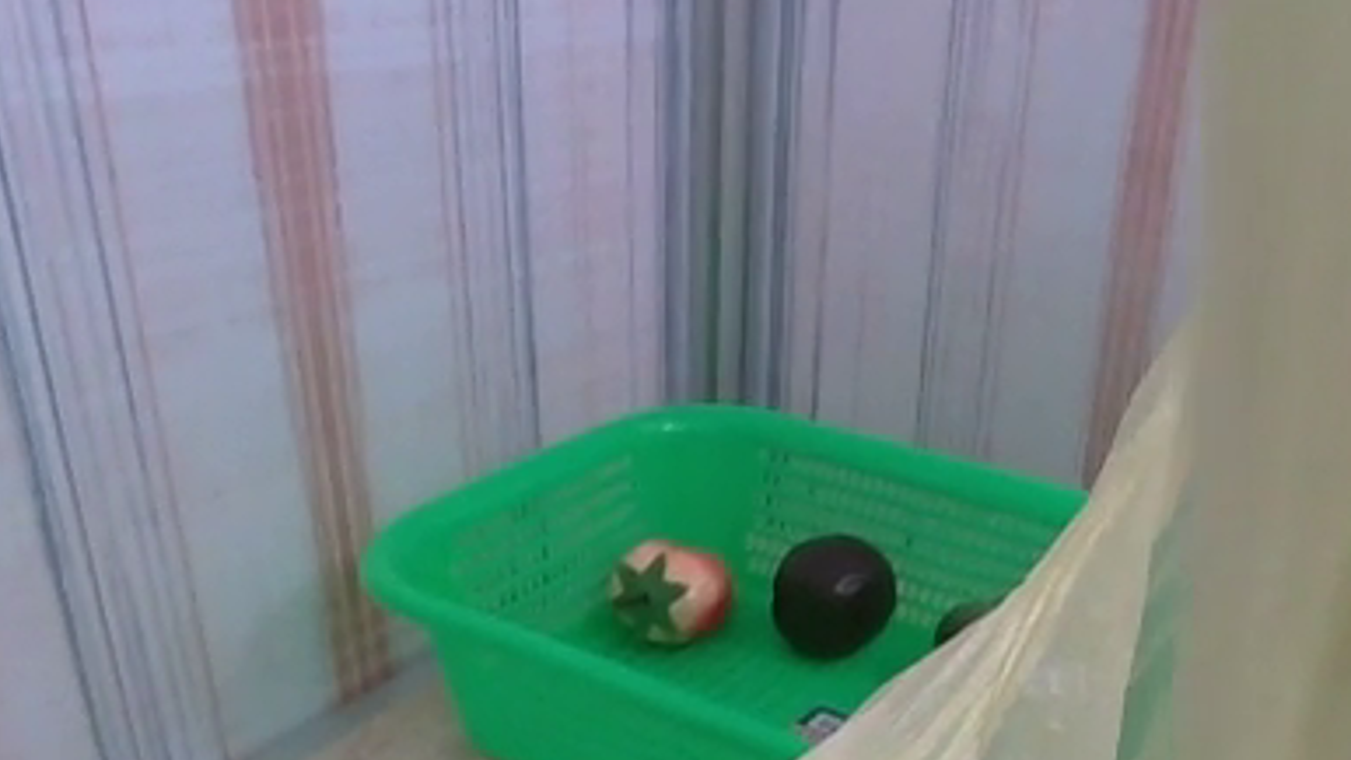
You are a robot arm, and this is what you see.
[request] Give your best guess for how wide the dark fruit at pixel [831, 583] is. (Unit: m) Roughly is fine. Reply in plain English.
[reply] A gripper closing on the dark fruit at pixel [831, 583] needs an opening of about 0.06m.
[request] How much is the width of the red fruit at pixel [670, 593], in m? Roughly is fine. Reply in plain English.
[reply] To grasp the red fruit at pixel [670, 593], the gripper must open about 0.06m.
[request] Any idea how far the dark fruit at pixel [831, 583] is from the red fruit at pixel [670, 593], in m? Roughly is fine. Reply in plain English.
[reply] Between the dark fruit at pixel [831, 583] and the red fruit at pixel [670, 593], the distance is 0.08m.
